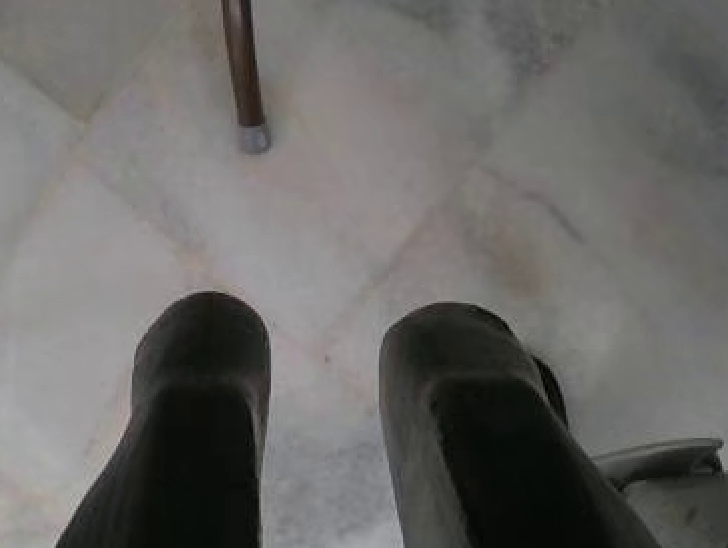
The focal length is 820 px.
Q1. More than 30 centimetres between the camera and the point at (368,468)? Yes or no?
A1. Yes.

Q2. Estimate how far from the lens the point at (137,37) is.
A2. 65.0 centimetres.

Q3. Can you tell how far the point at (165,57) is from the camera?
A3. 64.9 centimetres.

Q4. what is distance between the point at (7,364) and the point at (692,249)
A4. 54.5 centimetres.

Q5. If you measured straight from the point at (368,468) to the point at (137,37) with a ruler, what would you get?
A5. 39.2 centimetres.

